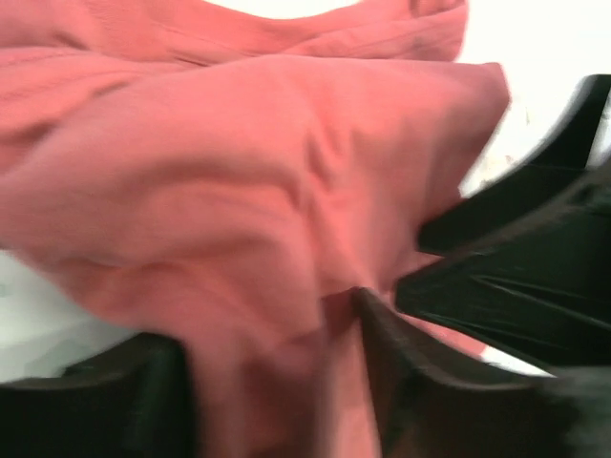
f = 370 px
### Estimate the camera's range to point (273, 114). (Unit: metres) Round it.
Looks like 0.13m.

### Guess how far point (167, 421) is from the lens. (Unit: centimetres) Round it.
It's roughly 8cm from the lens.

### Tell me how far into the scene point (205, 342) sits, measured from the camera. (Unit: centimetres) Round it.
The camera is 10cm from point (205, 342).

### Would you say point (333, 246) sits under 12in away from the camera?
Yes.

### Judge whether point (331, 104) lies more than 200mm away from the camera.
No.

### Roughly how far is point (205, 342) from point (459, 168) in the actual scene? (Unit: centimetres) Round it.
Straight line: 16cm.

